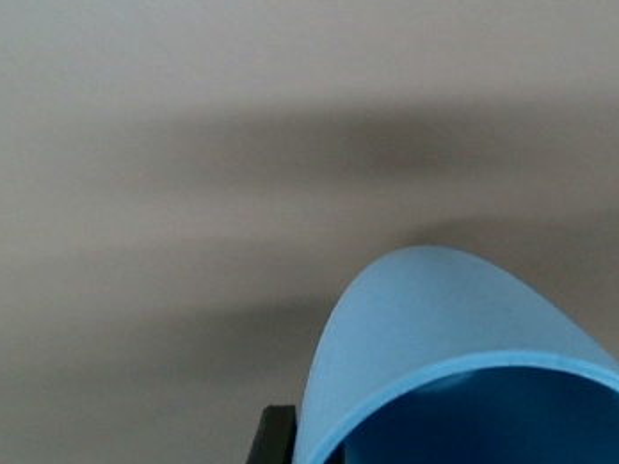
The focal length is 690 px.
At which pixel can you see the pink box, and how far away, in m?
I can't tell, because I don't see any pink box.
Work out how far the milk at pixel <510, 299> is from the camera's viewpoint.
I can't find the milk in this picture.
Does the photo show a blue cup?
yes
